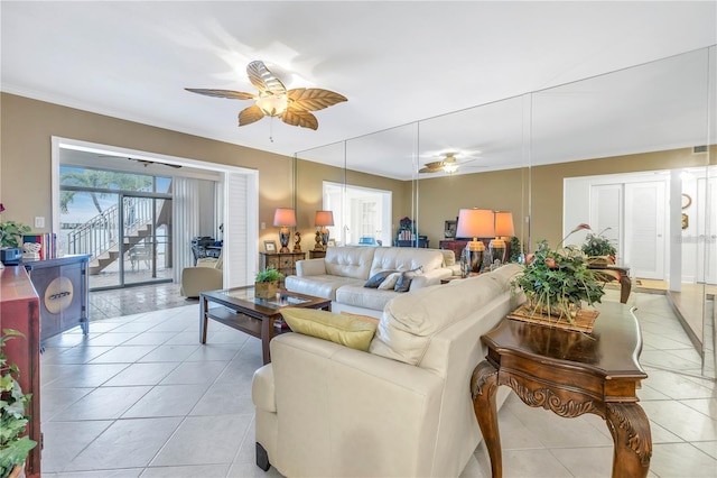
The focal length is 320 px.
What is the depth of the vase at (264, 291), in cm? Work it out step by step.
Edge pixels: (254, 289), (278, 289)
Actual size ≈ 22.5 cm
Size in pixels = 278 - 254 = 24 px
Depth = focal length · actual size / size in pixels = 320 · 22.5 / 24 = 300.0 cm
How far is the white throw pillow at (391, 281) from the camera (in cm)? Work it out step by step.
Edge pixels: (377, 288), (401, 272)
Actual size ≈ 34.2 cm
Size in pixels = √((401 - 377)² + (288 - 272)²) = 29 px
Depth = focal length · actual size / size in pixels = 320 · 34.2 / 29 = 377.4 cm
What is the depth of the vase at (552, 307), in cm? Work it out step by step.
Edge pixels: (525, 304), (580, 309)
Actual size ≈ 27.5 cm
Size in pixels = √((580 - 525)² + (309 - 304)²) = 55 px
Depth = focal length · actual size / size in pixels = 320 · 27.5 / 55 = 160.0 cm
